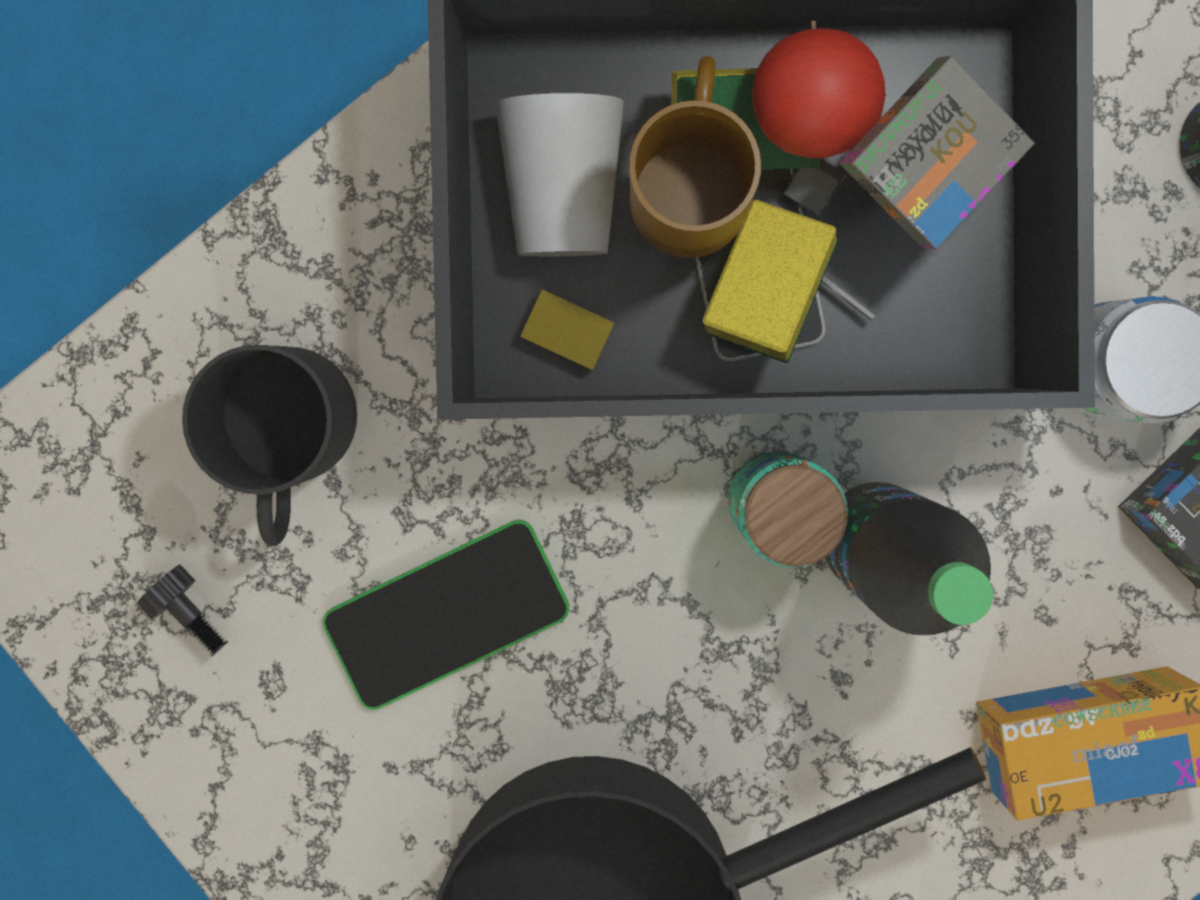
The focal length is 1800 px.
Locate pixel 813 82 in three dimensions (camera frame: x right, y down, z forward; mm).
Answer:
(123, -212, 1038)

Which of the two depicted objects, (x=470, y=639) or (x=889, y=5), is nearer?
(x=889, y=5)

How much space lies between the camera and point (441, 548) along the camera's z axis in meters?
1.22

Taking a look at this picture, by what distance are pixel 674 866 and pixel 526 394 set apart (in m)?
0.34

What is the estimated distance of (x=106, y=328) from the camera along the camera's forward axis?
121.2cm

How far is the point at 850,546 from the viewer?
3.510 feet

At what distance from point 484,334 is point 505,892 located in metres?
0.38

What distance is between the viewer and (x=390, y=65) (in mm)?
1886

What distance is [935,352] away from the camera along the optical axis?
3.953 ft

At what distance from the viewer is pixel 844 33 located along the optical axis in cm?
105.9

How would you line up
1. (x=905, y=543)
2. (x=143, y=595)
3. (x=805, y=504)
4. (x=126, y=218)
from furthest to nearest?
(x=126, y=218), (x=143, y=595), (x=805, y=504), (x=905, y=543)

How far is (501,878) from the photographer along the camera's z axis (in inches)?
48.16

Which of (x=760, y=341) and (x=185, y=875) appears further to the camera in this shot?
(x=185, y=875)

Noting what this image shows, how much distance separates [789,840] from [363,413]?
39.7 cm

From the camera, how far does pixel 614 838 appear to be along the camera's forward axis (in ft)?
4.01

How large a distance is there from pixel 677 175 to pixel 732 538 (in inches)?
10.01

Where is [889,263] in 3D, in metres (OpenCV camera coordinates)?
(0.193, -0.124, 1.202)
